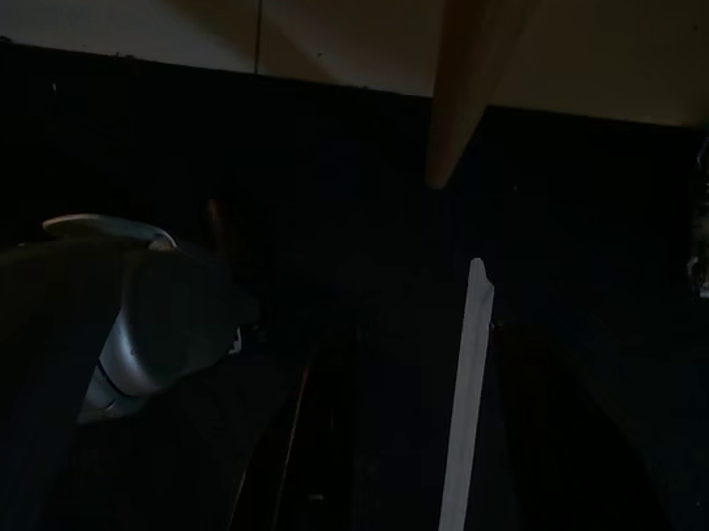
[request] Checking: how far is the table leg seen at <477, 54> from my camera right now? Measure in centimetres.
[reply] About 26.0 cm
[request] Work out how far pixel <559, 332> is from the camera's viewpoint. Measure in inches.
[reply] About 25.4 in
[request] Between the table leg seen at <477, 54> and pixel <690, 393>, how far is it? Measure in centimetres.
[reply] About 61.1 cm
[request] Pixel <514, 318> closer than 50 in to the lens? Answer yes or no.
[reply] Yes
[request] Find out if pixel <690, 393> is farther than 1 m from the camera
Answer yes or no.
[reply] No
